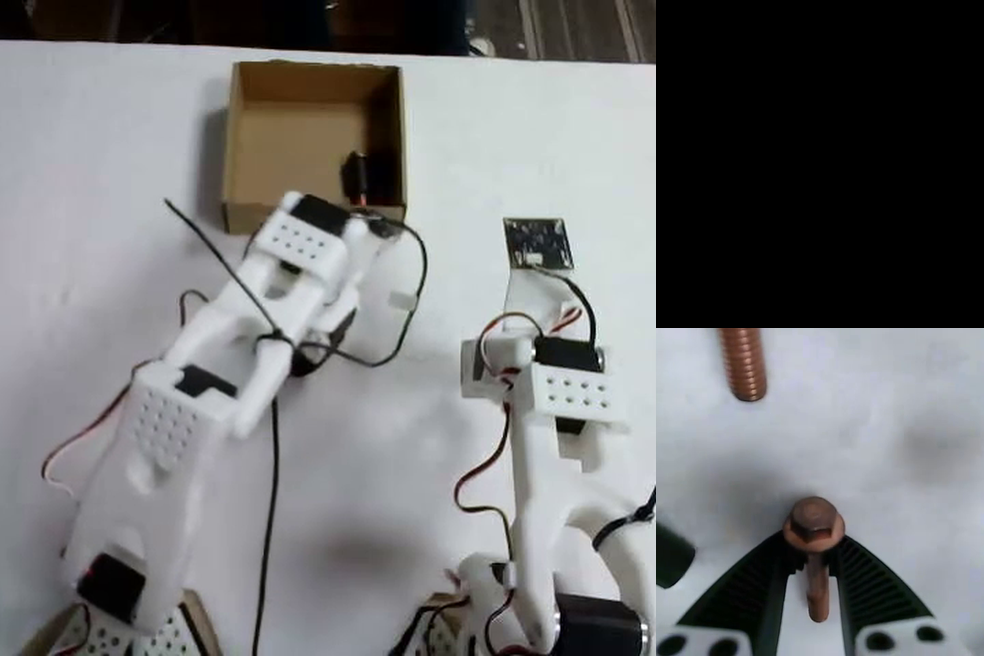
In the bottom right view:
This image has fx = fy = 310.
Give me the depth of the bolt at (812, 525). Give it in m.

0.109 m

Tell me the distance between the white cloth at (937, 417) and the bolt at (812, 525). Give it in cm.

5.4 cm

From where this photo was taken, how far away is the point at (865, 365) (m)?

0.087 m

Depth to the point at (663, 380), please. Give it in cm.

9.1 cm

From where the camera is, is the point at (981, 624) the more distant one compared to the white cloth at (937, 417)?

Yes

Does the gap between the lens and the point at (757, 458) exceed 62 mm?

Yes

